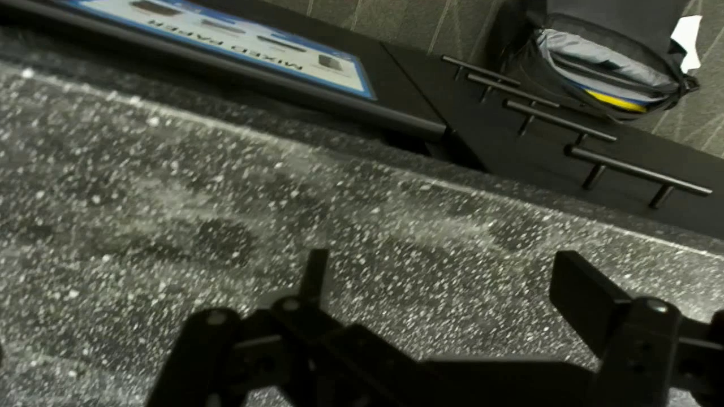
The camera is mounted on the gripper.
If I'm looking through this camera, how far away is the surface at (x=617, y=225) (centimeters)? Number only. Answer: 26.8
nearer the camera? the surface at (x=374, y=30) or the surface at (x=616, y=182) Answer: surface at (x=616, y=182)
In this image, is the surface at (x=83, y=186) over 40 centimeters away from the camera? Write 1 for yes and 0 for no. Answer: 0
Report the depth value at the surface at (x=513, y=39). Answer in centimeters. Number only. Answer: 87.8
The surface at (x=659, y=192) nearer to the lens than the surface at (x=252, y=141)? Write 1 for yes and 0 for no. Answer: 0
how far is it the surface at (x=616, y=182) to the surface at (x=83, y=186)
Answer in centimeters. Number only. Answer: 44.5
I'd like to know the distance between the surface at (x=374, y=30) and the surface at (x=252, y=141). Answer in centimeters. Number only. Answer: 86.3
